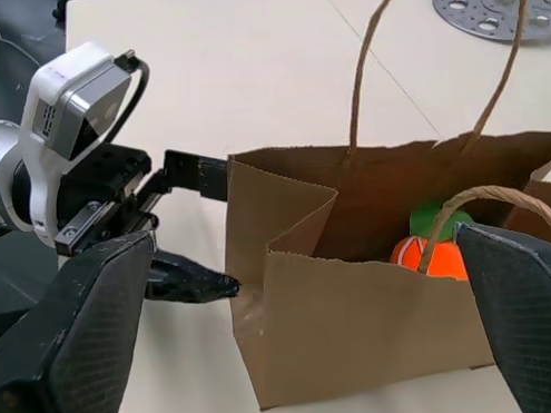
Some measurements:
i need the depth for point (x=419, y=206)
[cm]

around 28.1cm

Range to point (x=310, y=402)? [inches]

around 11.5in

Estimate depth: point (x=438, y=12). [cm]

around 67.4cm

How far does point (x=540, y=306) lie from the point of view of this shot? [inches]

around 2.9in

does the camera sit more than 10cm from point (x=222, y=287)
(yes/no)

yes

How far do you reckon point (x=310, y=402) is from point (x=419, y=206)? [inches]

around 5.7in

